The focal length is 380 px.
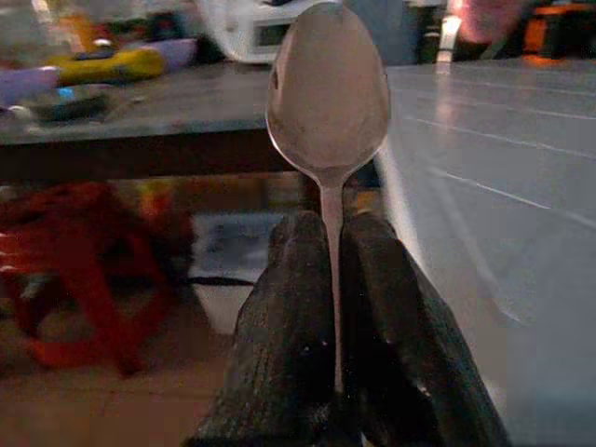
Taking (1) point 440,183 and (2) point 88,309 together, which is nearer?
(1) point 440,183

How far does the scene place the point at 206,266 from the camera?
3.153ft

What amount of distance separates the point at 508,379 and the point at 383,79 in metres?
0.107

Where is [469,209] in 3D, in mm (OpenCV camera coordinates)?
(103, -5, 226)

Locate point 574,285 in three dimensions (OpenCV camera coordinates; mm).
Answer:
(119, 29, 161)

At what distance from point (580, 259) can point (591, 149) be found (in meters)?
0.166

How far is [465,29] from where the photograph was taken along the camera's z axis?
2.133 feet

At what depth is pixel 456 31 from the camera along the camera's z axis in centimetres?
68.3

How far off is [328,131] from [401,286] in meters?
0.066

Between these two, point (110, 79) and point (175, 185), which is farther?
point (175, 185)

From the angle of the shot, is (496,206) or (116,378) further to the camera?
(116,378)

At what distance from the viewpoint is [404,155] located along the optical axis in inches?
12.46

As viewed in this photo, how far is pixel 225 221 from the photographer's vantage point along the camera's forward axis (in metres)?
1.106

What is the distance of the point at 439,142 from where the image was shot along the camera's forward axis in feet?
1.103

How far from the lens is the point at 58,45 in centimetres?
106.6

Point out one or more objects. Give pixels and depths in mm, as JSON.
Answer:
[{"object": "metal spoon", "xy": [328, 98], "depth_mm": 117}]

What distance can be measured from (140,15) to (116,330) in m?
0.837

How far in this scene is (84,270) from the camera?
0.876m
